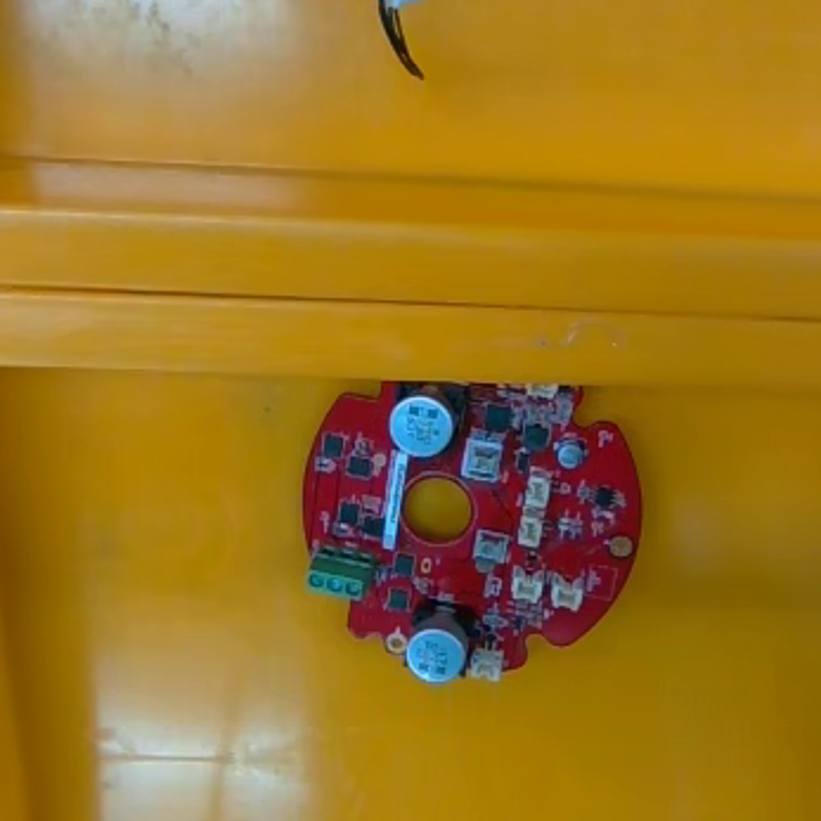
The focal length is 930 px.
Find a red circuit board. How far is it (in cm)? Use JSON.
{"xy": [590, 526], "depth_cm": 24.5}
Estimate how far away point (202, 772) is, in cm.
28.2
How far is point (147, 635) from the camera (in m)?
0.266
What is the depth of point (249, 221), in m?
0.170
